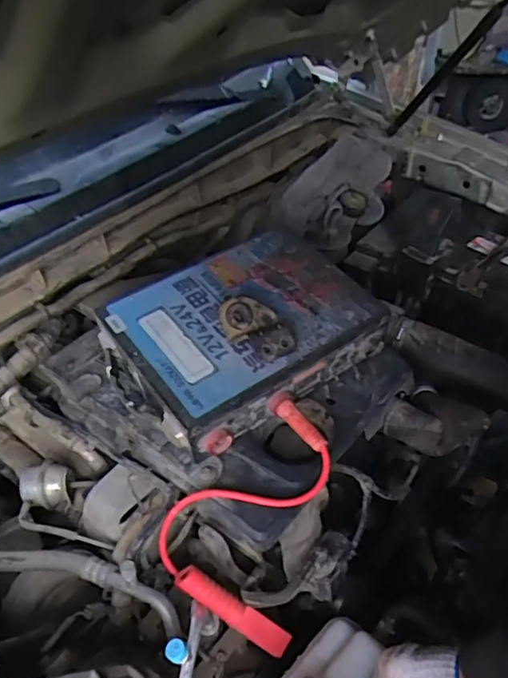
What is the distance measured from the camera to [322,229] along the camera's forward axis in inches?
37.80

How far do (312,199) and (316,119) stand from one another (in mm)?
199

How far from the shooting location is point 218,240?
1002mm

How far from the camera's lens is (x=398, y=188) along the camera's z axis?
1.121 metres

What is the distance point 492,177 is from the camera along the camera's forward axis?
99.8cm

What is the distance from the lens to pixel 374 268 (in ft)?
3.152

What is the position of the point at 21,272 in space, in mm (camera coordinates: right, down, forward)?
(-280, -77, 691)

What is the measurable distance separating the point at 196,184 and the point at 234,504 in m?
0.512

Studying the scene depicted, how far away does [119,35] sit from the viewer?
61.3cm

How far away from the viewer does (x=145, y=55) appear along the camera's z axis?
2.203 feet

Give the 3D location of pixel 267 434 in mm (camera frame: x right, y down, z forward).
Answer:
(17, 120, 660)

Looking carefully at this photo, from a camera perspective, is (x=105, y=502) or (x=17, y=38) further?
(x=105, y=502)

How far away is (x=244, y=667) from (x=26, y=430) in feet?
1.425

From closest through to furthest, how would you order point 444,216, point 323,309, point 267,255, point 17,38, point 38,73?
point 17,38 → point 38,73 → point 323,309 → point 267,255 → point 444,216

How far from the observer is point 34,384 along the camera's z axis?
84.3 cm

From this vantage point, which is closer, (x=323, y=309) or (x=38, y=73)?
(x=38, y=73)

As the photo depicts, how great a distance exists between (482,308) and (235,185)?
1.484 feet

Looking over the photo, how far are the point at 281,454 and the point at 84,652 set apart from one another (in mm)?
304

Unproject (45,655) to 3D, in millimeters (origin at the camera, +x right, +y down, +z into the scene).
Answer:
(-228, 346, 576)

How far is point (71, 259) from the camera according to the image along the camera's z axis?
29.56 inches

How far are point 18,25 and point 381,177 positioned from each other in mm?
643

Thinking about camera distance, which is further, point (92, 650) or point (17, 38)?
point (92, 650)

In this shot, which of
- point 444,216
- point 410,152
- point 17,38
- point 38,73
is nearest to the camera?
point 17,38
